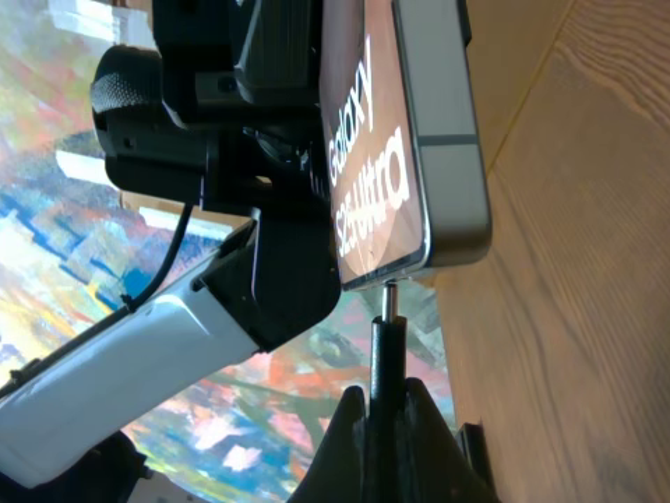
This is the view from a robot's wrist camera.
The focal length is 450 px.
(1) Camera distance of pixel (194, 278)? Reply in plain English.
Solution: The estimated depth of pixel (194, 278) from the camera is 9.8 in.
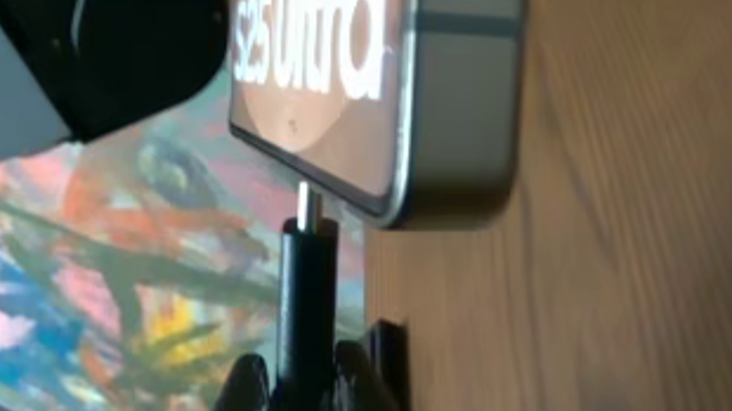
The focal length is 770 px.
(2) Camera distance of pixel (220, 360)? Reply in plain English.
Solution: The estimated depth of pixel (220, 360) from the camera is 53.4 in.
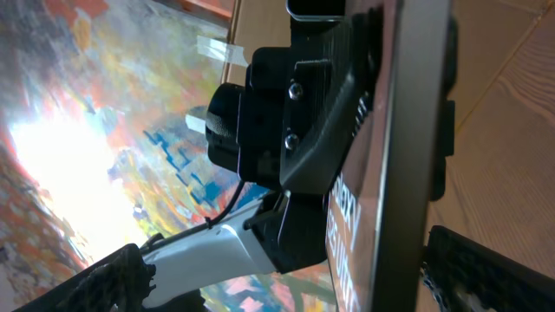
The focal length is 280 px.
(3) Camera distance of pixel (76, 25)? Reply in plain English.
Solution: The estimated depth of pixel (76, 25) from the camera is 35.0 in.
